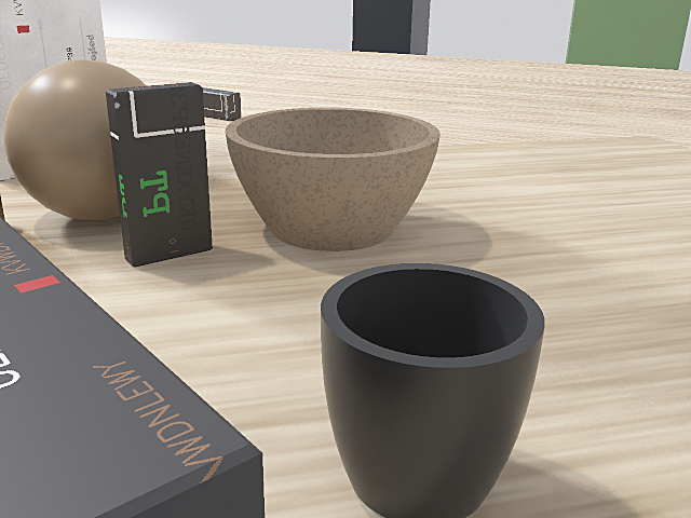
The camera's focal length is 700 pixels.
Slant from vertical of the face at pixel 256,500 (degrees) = 0
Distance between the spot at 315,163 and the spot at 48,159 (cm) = 10.4
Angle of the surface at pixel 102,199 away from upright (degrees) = 29
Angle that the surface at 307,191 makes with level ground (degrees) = 72
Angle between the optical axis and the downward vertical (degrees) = 66
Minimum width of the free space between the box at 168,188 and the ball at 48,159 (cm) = 2.0
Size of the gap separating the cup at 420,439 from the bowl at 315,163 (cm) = 9.2
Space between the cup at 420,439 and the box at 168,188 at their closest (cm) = 12.2
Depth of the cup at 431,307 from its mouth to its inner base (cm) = 4.0
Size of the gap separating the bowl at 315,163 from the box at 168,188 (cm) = 1.1
